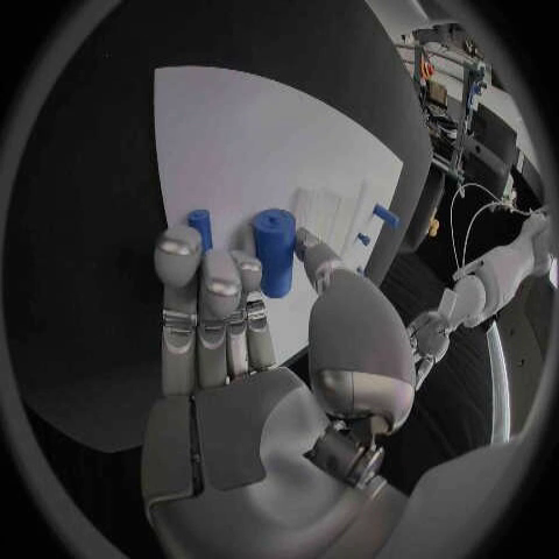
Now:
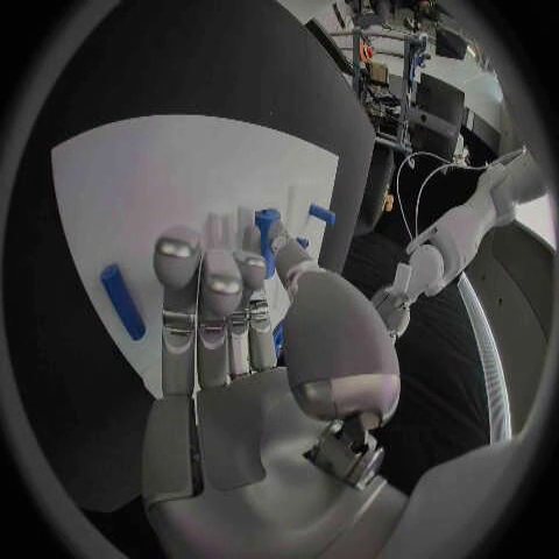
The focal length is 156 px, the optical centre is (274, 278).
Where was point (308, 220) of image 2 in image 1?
[371, 219]
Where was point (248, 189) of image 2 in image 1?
[333, 166]
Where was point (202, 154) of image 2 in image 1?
[304, 117]
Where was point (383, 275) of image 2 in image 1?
[418, 300]
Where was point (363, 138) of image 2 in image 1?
[425, 150]
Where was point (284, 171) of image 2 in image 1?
[362, 162]
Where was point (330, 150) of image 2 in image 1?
[396, 154]
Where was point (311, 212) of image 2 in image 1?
[375, 211]
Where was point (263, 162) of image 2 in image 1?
[348, 146]
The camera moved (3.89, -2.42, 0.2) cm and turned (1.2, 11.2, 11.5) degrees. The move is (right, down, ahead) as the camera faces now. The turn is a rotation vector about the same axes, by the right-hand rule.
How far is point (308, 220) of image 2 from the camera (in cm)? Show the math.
Match in image 1: (371, 219)
Lens distortion: too large to triangulate
Depth ~ 25.4 cm
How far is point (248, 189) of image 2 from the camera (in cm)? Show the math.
Match in image 1: (333, 166)
Lens distortion: too large to triangulate
Depth ~ 14.3 cm
